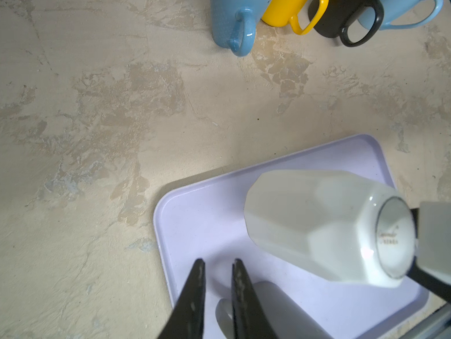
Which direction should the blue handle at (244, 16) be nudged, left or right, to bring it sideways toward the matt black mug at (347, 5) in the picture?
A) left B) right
B)
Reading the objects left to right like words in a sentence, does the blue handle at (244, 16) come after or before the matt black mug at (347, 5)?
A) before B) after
A)
